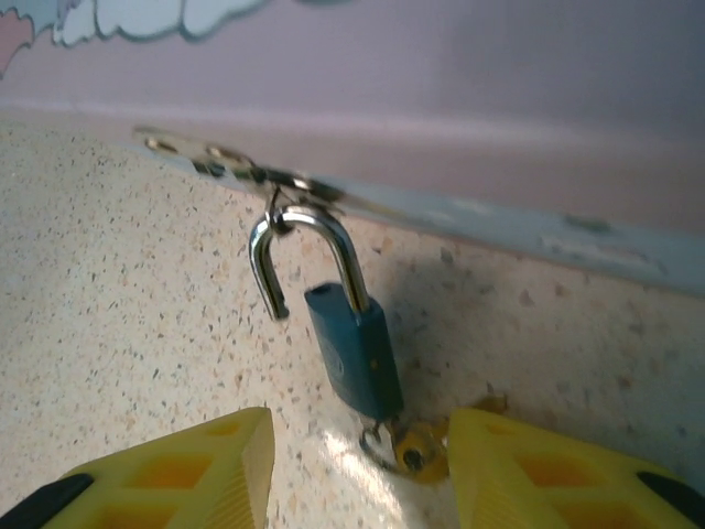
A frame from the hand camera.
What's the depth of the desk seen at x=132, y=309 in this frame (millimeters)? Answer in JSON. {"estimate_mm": 181}
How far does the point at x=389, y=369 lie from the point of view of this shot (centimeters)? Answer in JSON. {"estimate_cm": 9.3}
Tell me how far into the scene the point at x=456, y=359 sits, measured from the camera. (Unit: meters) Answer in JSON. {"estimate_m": 0.100}
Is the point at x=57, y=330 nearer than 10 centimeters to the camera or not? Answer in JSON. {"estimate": false}
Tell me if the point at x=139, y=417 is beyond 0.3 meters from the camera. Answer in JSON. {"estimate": false}
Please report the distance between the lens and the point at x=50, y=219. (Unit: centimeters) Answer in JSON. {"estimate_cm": 24.6}
